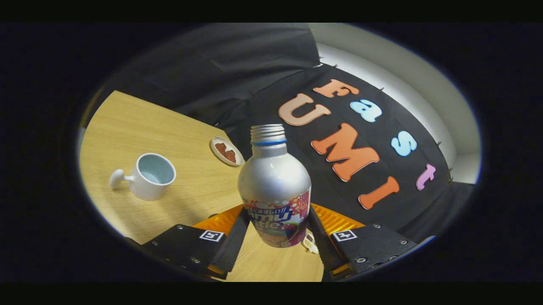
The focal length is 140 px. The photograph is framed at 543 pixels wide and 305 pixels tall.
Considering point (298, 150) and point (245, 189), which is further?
point (298, 150)

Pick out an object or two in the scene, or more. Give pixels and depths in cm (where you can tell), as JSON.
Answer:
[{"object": "table", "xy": [127, 127]}, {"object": "cup", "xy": [149, 176]}, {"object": "coaster", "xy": [227, 151]}, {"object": "bottle", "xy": [275, 187], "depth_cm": 10.0}]

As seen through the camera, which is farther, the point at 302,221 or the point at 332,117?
the point at 332,117

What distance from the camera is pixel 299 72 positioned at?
0.893 m

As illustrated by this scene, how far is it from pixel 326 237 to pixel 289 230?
0.049 meters

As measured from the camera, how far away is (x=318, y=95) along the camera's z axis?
33.85 inches

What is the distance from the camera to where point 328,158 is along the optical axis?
0.738 meters

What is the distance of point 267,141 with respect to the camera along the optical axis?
105 mm

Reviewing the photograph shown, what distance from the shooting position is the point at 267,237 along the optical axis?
4.82 inches

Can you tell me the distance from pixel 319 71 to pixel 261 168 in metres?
1.207

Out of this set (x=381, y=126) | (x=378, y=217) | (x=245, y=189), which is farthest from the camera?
(x=381, y=126)

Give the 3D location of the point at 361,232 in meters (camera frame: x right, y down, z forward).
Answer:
(0.060, 0.062, 0.065)

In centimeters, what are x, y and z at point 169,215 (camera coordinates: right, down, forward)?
(-22.8, 15.1, 19.4)

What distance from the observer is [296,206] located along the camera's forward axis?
10.8 cm

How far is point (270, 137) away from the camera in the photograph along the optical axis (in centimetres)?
10.6

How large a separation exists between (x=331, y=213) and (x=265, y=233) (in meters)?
0.072

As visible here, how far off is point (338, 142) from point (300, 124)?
0.873 feet

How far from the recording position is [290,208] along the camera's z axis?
0.346 feet
